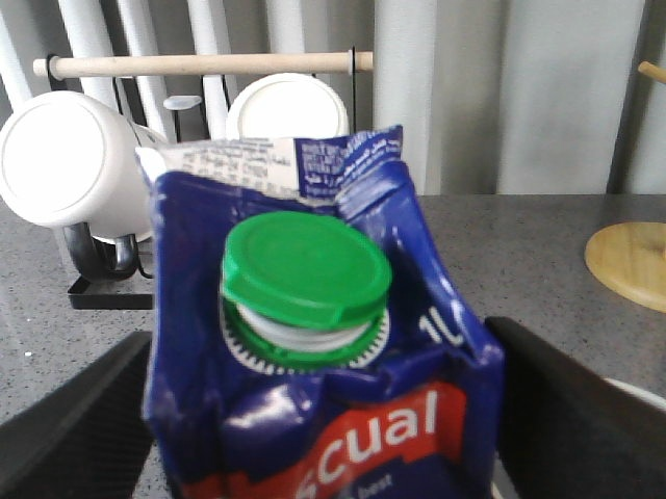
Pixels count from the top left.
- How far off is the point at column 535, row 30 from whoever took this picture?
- That's 0.476 m.
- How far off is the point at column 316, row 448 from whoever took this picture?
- That's 0.080 m.
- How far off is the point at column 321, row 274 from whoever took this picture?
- That's 0.085 m.
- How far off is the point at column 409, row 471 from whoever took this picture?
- That's 0.087 m.
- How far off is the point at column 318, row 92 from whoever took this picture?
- That's 0.316 m.
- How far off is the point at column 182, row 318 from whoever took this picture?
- That's 0.083 m.
